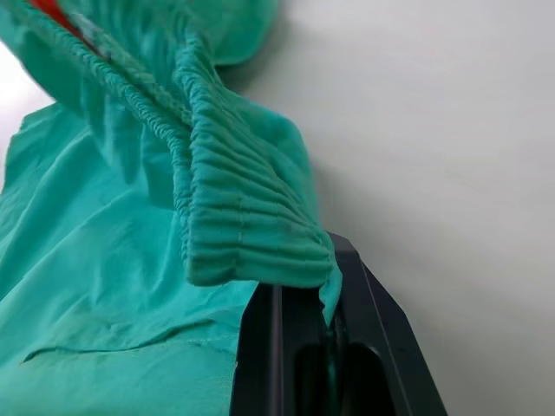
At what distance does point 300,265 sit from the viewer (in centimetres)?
6.5

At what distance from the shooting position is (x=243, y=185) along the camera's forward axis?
67mm

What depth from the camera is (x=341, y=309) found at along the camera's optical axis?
62mm

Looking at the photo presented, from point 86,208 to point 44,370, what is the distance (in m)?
0.088

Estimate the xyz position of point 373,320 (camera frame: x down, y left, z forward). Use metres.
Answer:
(0.020, -0.018, 0.061)

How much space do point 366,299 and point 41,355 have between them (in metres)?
0.149

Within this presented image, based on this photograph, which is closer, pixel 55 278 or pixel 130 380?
pixel 130 380

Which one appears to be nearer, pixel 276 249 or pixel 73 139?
pixel 276 249

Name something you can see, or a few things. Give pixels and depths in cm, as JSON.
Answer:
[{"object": "waistband", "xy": [235, 216], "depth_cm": 6.4}]

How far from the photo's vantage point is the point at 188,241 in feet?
0.200

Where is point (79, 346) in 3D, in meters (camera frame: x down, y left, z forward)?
(0.056, 0.080, 0.137)

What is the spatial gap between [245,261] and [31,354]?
0.141 meters

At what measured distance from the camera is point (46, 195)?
0.203 m

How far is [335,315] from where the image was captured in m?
0.063

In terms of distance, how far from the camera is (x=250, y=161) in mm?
73

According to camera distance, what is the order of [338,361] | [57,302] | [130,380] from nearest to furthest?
[338,361], [130,380], [57,302]

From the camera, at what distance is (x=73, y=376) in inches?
4.96

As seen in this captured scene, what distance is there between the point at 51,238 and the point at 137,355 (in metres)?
0.119
